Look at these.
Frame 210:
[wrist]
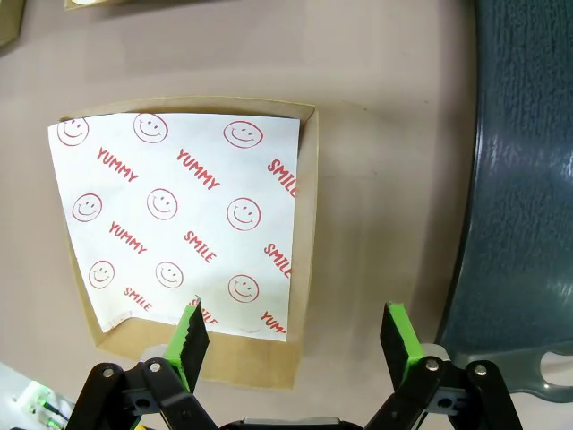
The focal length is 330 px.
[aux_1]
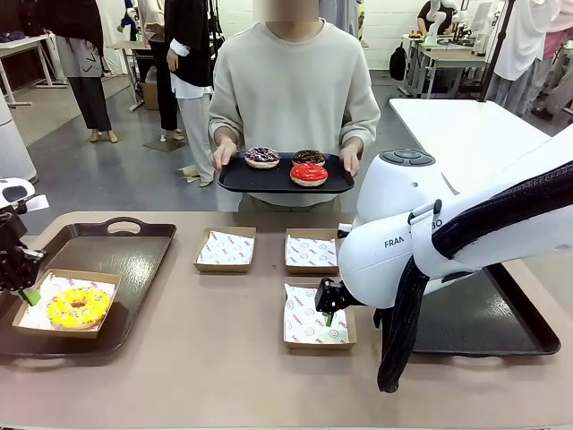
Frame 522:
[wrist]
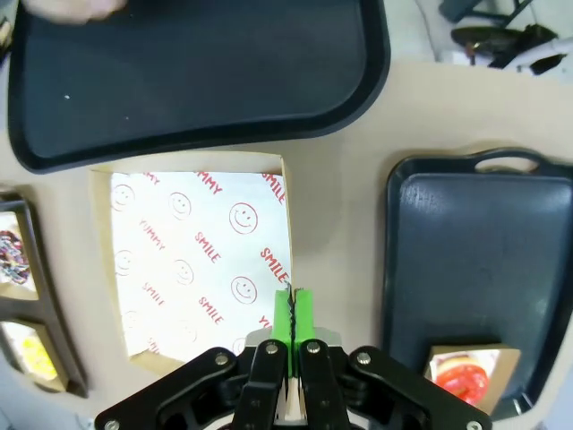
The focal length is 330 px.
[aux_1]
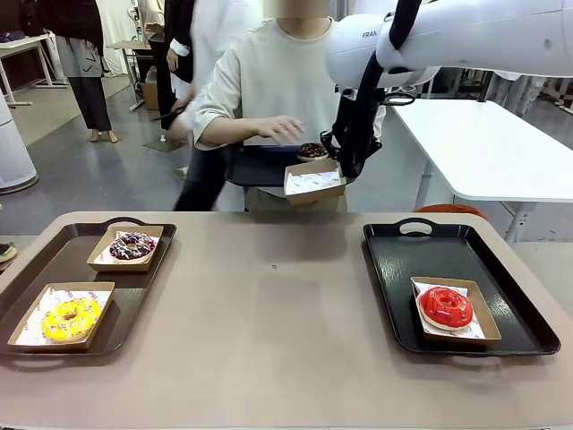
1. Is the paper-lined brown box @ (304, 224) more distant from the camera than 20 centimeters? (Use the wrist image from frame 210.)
No.
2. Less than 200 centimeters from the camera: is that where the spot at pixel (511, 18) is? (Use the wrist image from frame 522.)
Yes.
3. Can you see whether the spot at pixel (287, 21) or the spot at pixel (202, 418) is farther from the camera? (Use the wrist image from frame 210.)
The spot at pixel (287, 21).
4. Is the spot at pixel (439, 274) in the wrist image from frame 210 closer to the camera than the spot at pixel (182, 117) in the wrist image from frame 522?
Yes.
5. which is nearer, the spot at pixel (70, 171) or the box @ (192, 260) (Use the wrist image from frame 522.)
The box @ (192, 260).
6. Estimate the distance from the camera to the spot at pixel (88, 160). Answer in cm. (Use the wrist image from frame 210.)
Around 14.1 centimeters.
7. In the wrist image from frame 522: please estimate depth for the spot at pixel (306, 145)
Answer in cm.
Around 32.4 centimeters.
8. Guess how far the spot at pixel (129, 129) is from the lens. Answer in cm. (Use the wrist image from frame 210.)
Around 14.0 centimeters.
